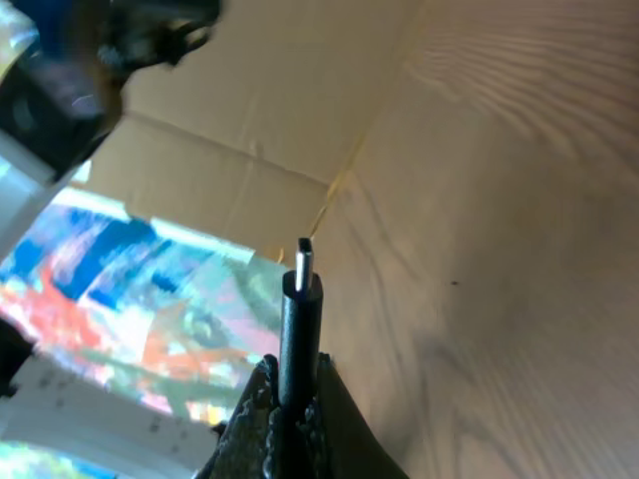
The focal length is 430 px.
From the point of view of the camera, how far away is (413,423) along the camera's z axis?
410 millimetres

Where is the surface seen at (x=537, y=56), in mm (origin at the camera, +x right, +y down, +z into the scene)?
(206, -174, 428)

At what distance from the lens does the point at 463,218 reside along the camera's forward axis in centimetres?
45.0

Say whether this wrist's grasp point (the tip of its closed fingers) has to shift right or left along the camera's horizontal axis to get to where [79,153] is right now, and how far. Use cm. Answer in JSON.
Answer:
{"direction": "left", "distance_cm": 13.9}

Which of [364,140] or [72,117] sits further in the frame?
[364,140]

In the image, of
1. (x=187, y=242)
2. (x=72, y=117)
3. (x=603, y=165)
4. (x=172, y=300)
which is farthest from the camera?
(x=172, y=300)

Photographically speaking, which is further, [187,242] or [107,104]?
[187,242]

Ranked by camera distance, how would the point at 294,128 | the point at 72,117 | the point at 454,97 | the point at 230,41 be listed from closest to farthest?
the point at 72,117 < the point at 454,97 < the point at 230,41 < the point at 294,128

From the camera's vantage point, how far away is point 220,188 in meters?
0.867

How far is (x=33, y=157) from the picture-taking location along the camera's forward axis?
247mm

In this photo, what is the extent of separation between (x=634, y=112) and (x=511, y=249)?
0.125 metres

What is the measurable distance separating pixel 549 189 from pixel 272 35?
1.840 ft

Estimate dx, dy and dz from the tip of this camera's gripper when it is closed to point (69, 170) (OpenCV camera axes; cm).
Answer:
(-14.7, -7.7, 16.2)

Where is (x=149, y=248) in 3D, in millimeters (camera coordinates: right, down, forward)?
(-378, 19, 930)

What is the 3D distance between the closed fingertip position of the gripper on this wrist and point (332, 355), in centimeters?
55.4

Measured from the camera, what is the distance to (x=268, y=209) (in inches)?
35.46

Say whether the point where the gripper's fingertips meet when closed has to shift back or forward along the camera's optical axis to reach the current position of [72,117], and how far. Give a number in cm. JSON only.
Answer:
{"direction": "forward", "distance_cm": 14.6}

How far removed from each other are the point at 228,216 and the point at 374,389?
1.727ft

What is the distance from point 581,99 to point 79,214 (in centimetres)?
88.6

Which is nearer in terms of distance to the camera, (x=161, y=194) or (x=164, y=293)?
(x=161, y=194)

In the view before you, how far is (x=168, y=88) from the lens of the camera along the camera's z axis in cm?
76.0

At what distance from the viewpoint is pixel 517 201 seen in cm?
38.7

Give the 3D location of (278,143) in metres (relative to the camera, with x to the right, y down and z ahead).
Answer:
(-0.080, -0.186, 0.831)

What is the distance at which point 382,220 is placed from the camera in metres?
0.630

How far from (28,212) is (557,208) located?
1.238 feet

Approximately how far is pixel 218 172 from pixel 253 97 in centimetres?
16.2

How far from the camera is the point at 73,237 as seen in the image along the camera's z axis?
89.4 cm
